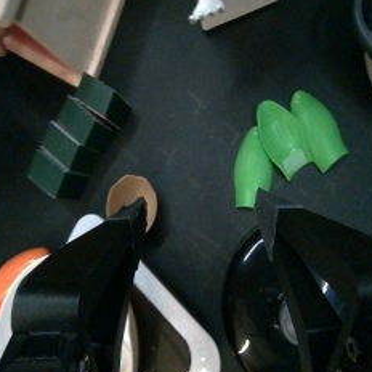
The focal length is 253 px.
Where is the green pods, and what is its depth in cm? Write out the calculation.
Pixel: (280, 140)
Edge pixels: (262, 145), (299, 131)
Span in the image = sqrt((299 - 262)^2 + (145 - 131)^2) = 40 px
True span: about 3.2 cm
Distance = focal length * true span / span in the image = 253 * 3.2 / 40 = 20.2 cm
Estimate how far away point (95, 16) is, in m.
0.253
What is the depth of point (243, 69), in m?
0.240
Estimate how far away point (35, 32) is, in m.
0.206
